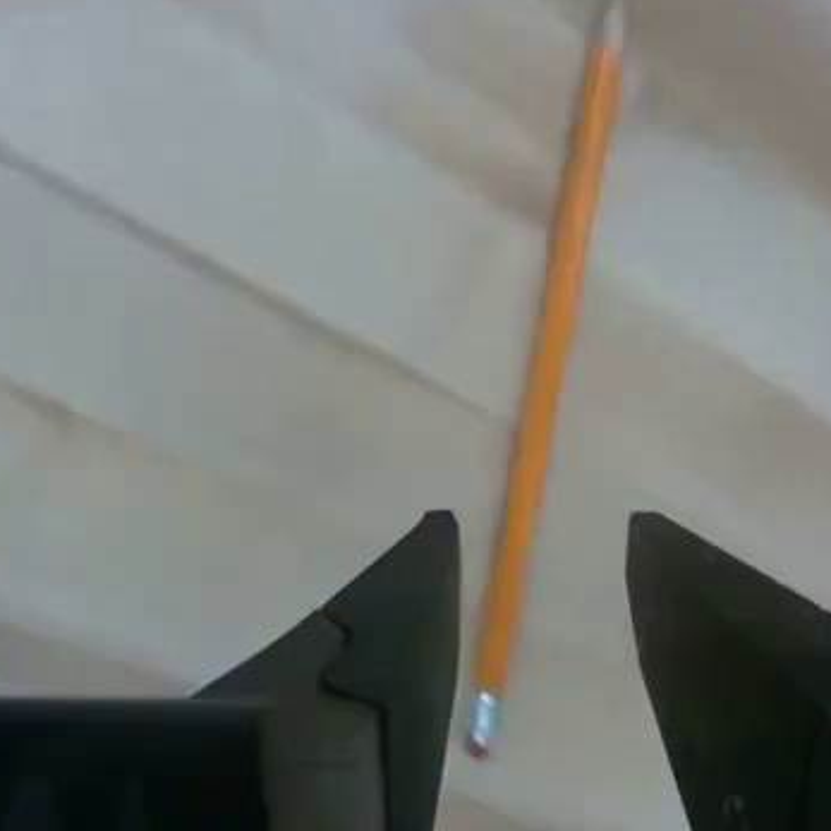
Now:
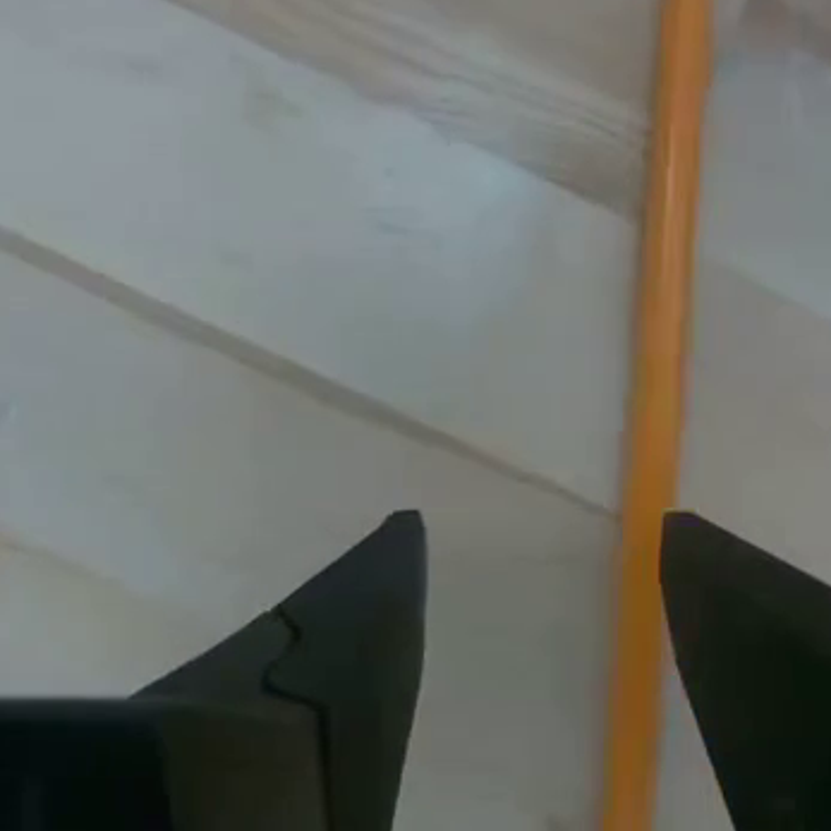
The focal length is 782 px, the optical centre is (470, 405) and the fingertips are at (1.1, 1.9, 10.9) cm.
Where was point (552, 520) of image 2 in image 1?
[472, 434]
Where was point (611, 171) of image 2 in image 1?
[531, 194]
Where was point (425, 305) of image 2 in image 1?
[394, 276]
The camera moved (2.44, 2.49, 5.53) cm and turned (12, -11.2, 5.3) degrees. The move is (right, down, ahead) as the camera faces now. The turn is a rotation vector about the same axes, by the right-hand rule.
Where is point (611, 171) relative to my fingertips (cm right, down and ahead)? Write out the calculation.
Same point in image 1: (531, 194)
Lens distortion: small
Without the rotation = (531, 194) rotated by (-12, 11.2, -5.3) degrees = (672, 347)
Shift in y = 347 − 171 = 176 px
Pixels from centre = 347 − 405 = -58 px
Depth = (focal length × move down − pixels from centre × move ahead) ÷ shift = (782 × 2.49 − (-58) × 5.53) ÷ 176 = (1947.18 − (-320.74)) ÷ 176 = 2267.92 ÷ 176 = 12.9 cm
Right of the camera = (x − centre x) × depth ÷ focal length = (611 − 470) × 12.9 ÷ 782 = 2.3 cm
Down from the camera = (y − centre y) × depth ÷ focal length = (171 − 405) × 12.9 ÷ 782 = -3.9 cm
Offset = (right, down, depth) − fingertips = (2.3, -3.9, 12.9) − (1.1, 1.9, 10.9) = (1.2, -5.8, 2.0) cm
If I closed now, would that point be between the fingertips? no
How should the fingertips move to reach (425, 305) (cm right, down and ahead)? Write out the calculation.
Same point in image 1: (394, 276)
Lens distortion: small
Without the rotation = (394, 276) rotated by (-12, 11.2, -5.3) degrees = (544, 442)
Shift in y = 442 − 305 = 137 px
Pixels from centre = 442 − 405 = 37 px
Depth = (focal length × move down − pixels from centre × move ahead) ÷ shift = (782 × 2.49 − 37 × 5.53) ÷ 137 = (1947.18 − 204.61) ÷ 137 = 1742.57 ÷ 137 = 12.7 cm
Right of the camera = (x − centre x) × depth ÷ focal length = (425 − 470) × 12.7 ÷ 782 = -0.7 cm
Down from the camera = (y − centre y) × depth ÷ focal length = (305 − 405) × 12.7 ÷ 782 = -1.6 cm
Offset = (right, down, depth) − fingertips = (-0.7, -1.6, 12.7) − (1.1, 1.9, 10.9) = (-1.8, -3.5, 1.8) cm
If I closed now, would that point be between the fingertips? no
